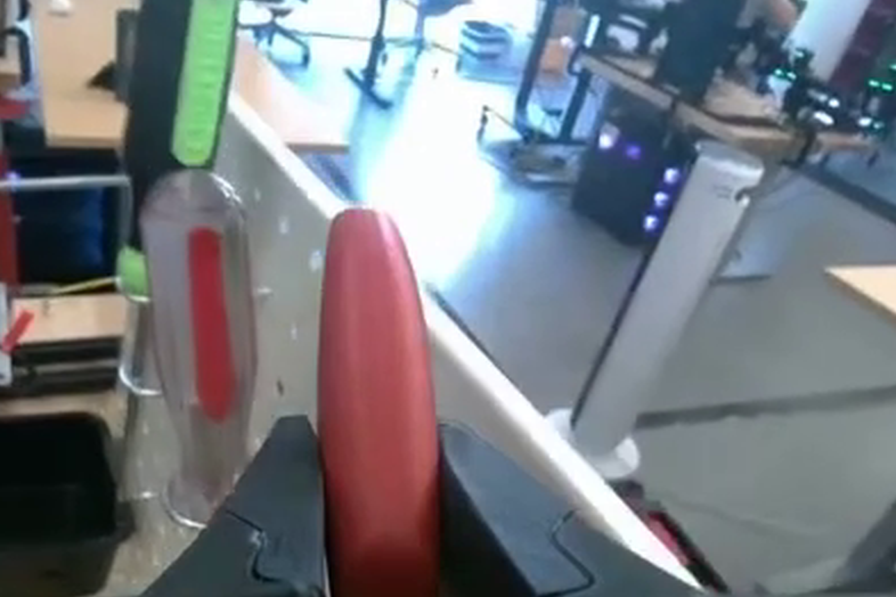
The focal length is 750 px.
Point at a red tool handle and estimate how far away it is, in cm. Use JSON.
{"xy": [377, 393], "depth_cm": 9.4}
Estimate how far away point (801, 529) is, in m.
2.008
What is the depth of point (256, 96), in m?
2.093
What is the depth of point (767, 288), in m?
3.223
